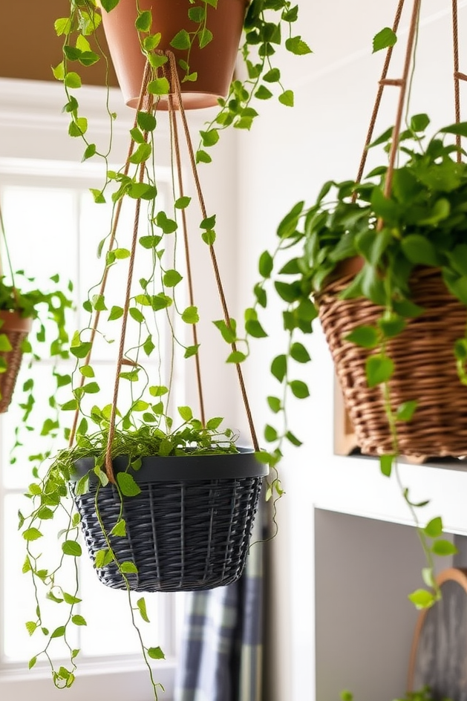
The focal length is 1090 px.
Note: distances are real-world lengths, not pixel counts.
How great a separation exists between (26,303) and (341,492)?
741mm

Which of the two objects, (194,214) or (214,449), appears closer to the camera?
(214,449)

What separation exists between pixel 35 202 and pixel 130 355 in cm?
41

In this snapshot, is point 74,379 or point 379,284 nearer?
point 379,284

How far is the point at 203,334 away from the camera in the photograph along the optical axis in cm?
255

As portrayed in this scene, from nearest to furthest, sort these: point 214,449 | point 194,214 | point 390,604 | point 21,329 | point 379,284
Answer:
point 379,284 → point 214,449 → point 21,329 → point 390,604 → point 194,214

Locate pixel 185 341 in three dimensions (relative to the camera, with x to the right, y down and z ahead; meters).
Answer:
(-0.11, -0.02, 2.54)

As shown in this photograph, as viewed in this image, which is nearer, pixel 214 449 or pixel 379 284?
pixel 379 284

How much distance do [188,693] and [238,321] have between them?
0.85 metres

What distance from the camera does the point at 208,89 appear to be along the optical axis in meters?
1.16

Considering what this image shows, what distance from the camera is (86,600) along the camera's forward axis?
2.52 meters

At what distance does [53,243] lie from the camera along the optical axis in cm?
251

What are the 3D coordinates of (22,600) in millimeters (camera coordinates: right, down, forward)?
(-479, 568, 2446)

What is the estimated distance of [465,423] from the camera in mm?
835

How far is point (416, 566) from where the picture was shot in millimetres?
2264

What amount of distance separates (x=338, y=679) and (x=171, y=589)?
1.22 meters

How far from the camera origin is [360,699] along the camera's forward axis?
2203 millimetres

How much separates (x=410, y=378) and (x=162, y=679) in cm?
191

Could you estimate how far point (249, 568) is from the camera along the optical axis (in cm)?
231

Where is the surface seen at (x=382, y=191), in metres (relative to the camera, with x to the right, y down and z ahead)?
(0.11, -0.12, 0.84)

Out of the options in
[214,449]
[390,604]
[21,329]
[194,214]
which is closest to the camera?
[214,449]

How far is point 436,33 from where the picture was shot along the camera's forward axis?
184 centimetres

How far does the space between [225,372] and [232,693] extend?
73 cm
